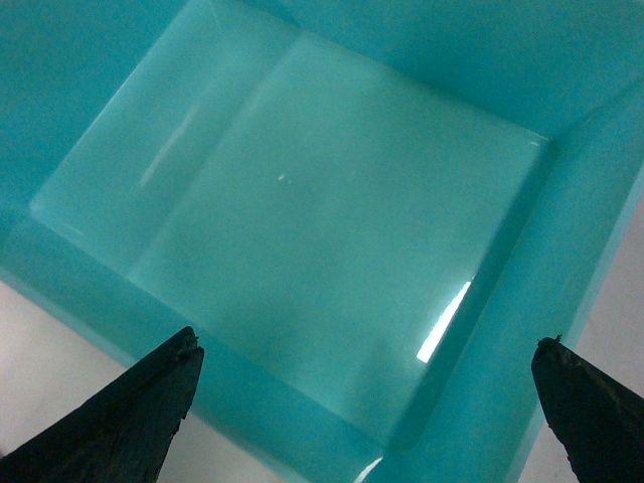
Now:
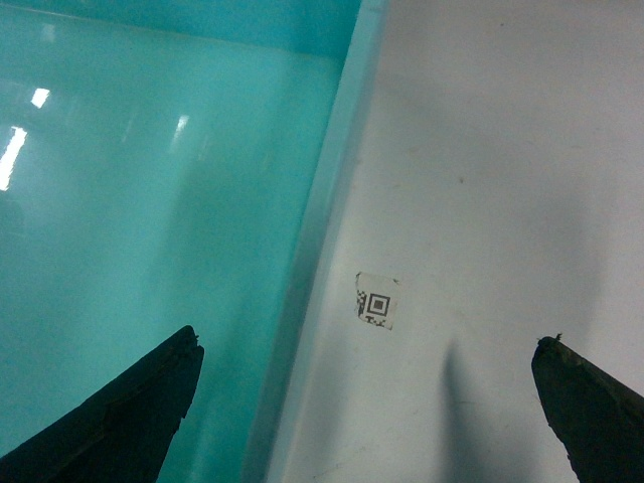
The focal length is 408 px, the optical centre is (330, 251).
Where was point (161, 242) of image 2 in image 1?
[398, 220]
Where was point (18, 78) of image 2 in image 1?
[318, 85]
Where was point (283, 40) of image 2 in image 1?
[510, 110]
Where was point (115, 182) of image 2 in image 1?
[372, 172]
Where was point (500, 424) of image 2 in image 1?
hidden
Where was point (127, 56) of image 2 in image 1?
[395, 90]
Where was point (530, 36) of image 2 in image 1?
out of view
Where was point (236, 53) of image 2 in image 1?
[472, 109]
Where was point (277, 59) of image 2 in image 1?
[500, 121]
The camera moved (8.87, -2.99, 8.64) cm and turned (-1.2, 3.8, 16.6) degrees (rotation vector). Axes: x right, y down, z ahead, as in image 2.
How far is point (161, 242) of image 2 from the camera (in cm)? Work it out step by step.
Match in image 1: (398, 220)
Lens distortion: small
With the camera's turn undone = (398, 220) rotated by (1.2, -3.8, -16.6) degrees = (358, 198)
Parallax in x = 358 - 161 = 197 px
Pixels from centre = 358 - 330 = 28 px
Depth = (focal length × move right - pixels from centre × move ahead) / parallax = (408 × 8.87 - 28 × 8.64) / 197 = (3618.96 - 241.92) / 197 = 3377.04 / 197 = 17.1 cm
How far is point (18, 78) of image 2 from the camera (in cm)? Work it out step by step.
Match in image 1: (318, 85)
Lens distortion: small
With the camera's turn undone = (318, 85) rotated by (1.2, -3.8, -16.6) degrees = (242, 88)
Parallax in x = 242 - 18 = 224 px
Pixels from centre = 242 - 330 = -88 px
Depth = (focal length × move right - pixels from centre × move ahead) / parallax = (408 × 8.87 - (-88) × 8.64) / 224 = (3618.96 - (-760.32)) / 224 = 4379.28 / 224 = 19.6 cm
